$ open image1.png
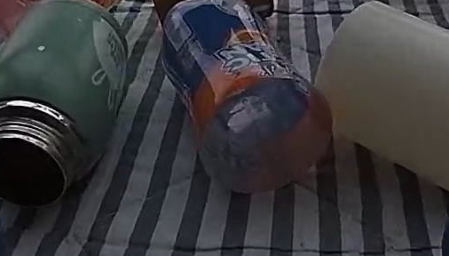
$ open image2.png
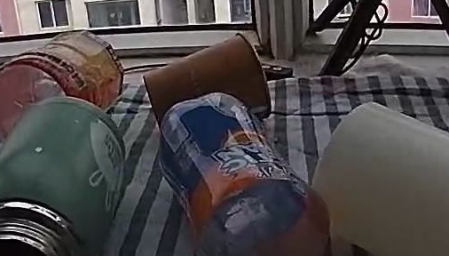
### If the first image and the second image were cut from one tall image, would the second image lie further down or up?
up

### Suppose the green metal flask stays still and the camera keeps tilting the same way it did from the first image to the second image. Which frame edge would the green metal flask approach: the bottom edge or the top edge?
the bottom edge

